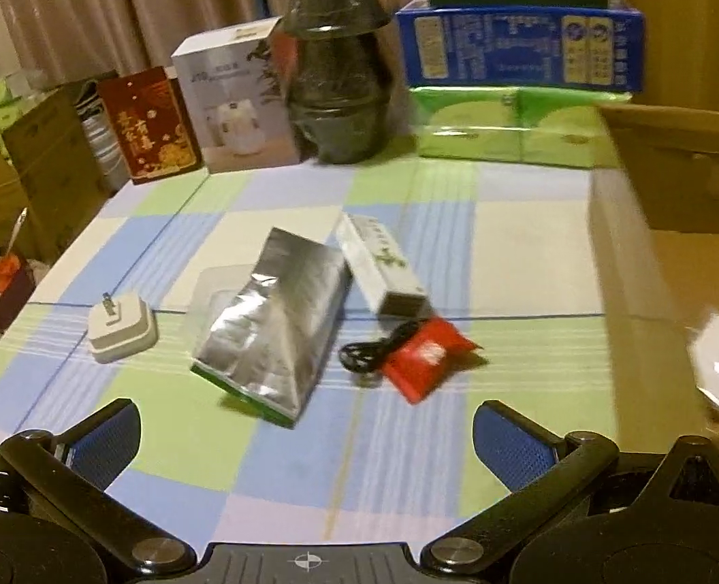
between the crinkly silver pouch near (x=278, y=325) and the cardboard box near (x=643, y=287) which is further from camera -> The crinkly silver pouch
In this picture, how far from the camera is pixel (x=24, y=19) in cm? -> 138.8 centimetres
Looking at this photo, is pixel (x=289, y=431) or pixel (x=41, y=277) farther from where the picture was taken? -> Pixel (x=41, y=277)
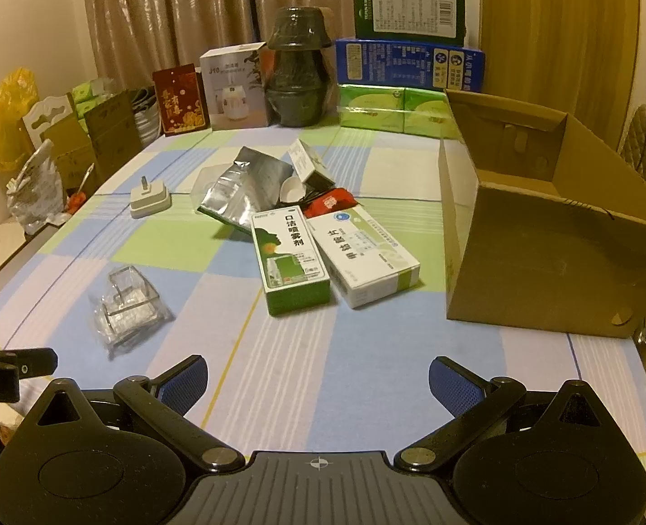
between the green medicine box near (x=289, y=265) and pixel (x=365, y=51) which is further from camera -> Pixel (x=365, y=51)
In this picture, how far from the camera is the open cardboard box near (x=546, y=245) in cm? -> 20.1 centimetres
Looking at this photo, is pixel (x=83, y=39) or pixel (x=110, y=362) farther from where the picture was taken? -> Pixel (x=83, y=39)
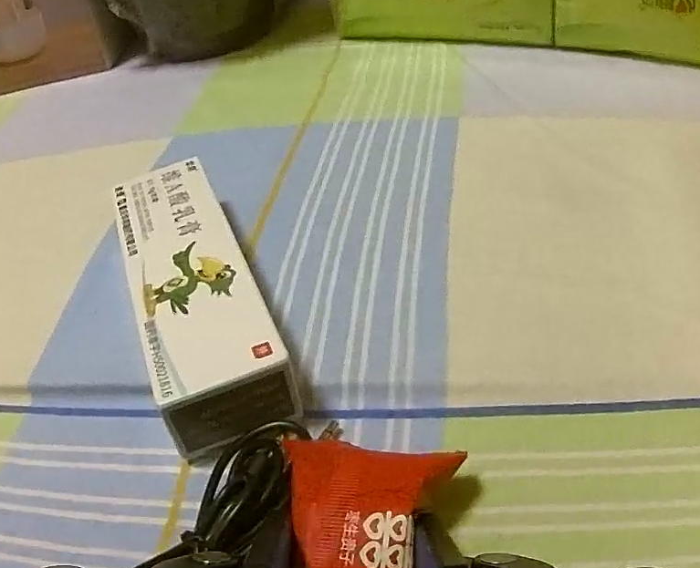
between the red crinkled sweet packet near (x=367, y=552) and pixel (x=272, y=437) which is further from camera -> Pixel (x=272, y=437)
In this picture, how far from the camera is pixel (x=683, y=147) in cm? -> 27.9 centimetres
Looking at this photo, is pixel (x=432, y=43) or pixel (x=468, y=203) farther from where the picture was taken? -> Pixel (x=432, y=43)
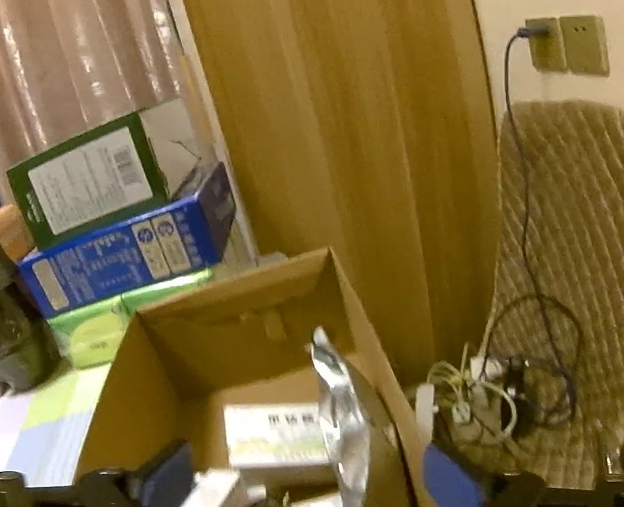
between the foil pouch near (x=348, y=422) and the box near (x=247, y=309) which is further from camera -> The box
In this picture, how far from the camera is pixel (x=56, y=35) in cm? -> 126.5 centimetres
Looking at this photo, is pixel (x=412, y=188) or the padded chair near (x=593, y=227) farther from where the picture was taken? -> Pixel (x=412, y=188)
